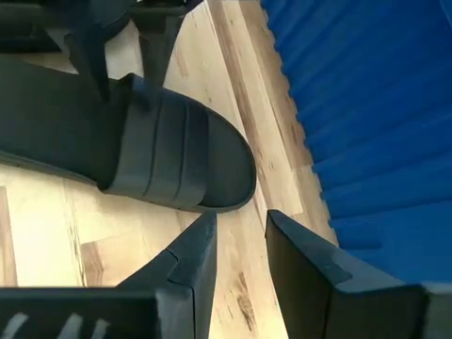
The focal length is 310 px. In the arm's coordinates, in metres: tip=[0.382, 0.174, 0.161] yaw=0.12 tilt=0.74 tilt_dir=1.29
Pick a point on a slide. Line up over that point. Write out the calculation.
Slide: at (98, 141)
Where the gripper would land: (161, 249)
Gap right in the image ≈ -0.059 m
Gap up in the image ≈ 0.078 m
Image right, in the arm's axes = (cos(yaw), sin(yaw)) = (cos(0.12), sin(0.12)) = (0.993, 0.120)
Image up, in the arm's axes = (-sin(yaw), cos(yaw)) = (-0.120, 0.993)
Move = gap right × image right + gap up × image up = -0.059 × (0.993, 0.120) + 0.078 × (-0.120, 0.993) = (-0.068, 0.070) m
Goal = tip + move = (0.382, 0.174) + (-0.068, 0.070) = (0.314, 0.244) m
Length of the move = √((-0.068)² + 0.070²) = 0.098 m
Lined up already (within 0.02 m)? 0.098 ≥ 0.02, so no
